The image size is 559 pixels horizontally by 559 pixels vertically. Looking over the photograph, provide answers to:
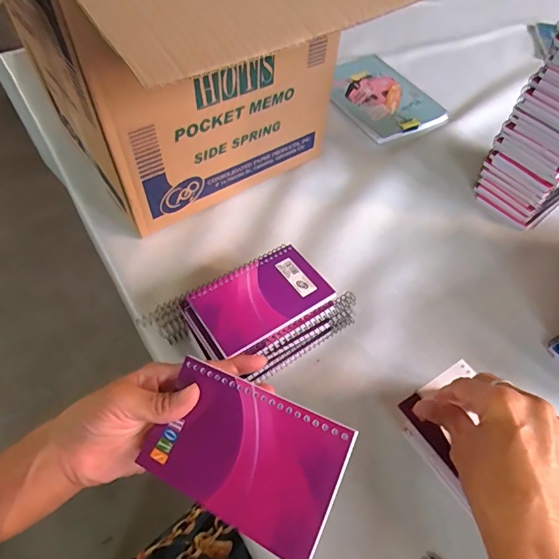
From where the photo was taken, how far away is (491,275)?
1.721 feet

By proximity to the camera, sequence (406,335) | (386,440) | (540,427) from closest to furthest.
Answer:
(540,427)
(386,440)
(406,335)

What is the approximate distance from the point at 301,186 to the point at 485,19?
1.06 meters

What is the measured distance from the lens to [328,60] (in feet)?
1.66

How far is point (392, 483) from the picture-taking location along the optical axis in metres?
0.37

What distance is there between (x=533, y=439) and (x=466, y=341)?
24.5cm

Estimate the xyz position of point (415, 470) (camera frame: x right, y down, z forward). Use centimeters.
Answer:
(12.8, 18.0, 38.3)

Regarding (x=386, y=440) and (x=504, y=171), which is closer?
(x=386, y=440)

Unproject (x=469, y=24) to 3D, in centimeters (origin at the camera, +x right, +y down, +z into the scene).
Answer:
(57.2, -76.8, 122.5)

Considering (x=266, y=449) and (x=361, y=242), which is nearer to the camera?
(x=266, y=449)

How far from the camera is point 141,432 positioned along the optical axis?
290 millimetres

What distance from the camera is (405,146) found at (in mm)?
657

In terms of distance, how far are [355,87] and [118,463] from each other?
2.333 ft

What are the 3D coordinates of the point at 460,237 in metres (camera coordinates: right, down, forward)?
(0.249, -0.058, 0.560)

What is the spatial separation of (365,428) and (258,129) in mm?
372

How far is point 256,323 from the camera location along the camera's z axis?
39.9 cm

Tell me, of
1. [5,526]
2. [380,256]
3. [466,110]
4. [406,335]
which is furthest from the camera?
[466,110]

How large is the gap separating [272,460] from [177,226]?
35.8cm

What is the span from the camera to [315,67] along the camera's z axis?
1.642 ft

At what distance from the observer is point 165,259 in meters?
0.50

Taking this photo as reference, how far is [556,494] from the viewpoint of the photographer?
0.22m

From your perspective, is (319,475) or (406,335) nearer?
(319,475)
